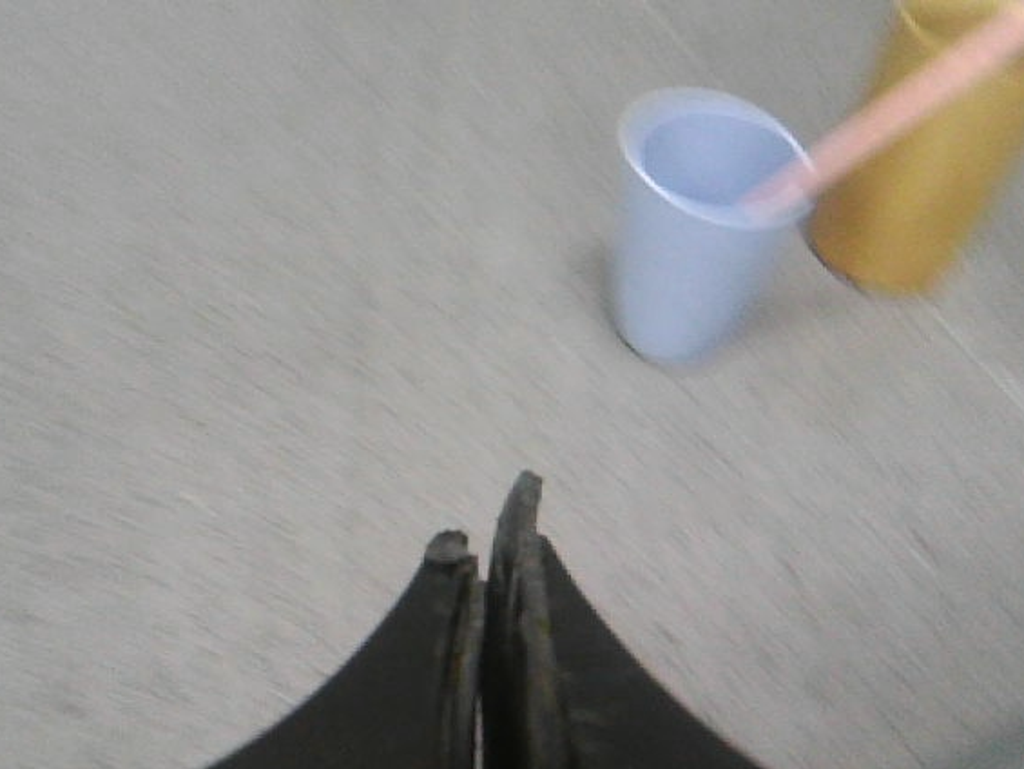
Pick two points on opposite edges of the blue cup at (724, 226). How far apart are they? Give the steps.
Actual size ≈ 7.4 cm
Edges: (620, 224), (790, 228)
Size in the image = sqrt((790 - 620)^2 + (228 - 224)^2) = 170 px
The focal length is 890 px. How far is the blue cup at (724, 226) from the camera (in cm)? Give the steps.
Depth = focal length * actual size / size in the image = 890 * 7.4 / 170 = 38.7 cm
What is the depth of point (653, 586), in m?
0.373
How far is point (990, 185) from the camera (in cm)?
44.0
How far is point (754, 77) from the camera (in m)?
0.630
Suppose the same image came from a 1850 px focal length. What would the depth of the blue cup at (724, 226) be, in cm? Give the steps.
Depth = focal length * actual size / size in the image = 1850 * 7.4 / 170 = 80.5 cm
